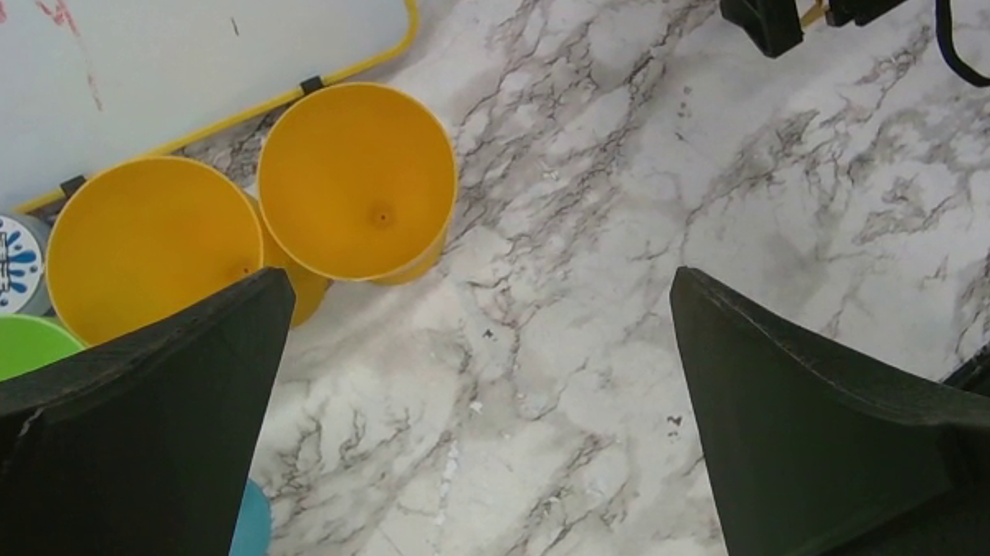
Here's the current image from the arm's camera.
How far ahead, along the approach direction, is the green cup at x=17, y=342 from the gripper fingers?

3.9 centimetres.

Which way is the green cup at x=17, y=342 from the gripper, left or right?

Left.

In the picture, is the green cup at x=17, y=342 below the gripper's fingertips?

Yes.

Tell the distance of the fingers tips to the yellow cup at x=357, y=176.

21.3 centimetres.

